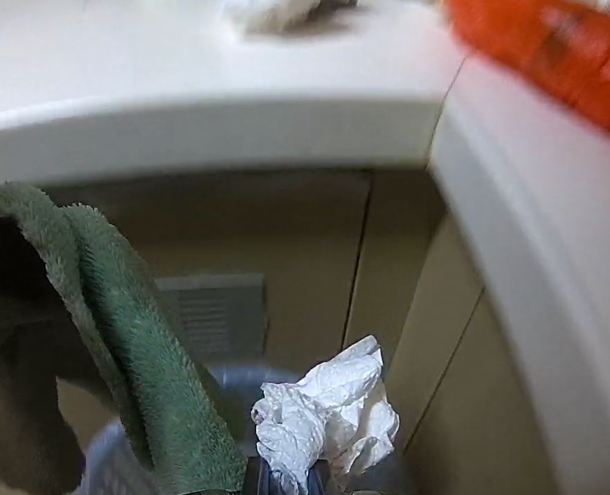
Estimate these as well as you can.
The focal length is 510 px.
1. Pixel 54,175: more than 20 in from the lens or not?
no
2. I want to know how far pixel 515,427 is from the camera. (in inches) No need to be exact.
The depth is 8 in.
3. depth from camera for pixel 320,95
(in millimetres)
It's 219 mm away.
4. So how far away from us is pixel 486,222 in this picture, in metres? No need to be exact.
0.18 m, roughly.
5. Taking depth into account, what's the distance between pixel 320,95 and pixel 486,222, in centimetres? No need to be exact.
Best guess: 9 cm.
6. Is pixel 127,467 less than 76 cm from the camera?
yes
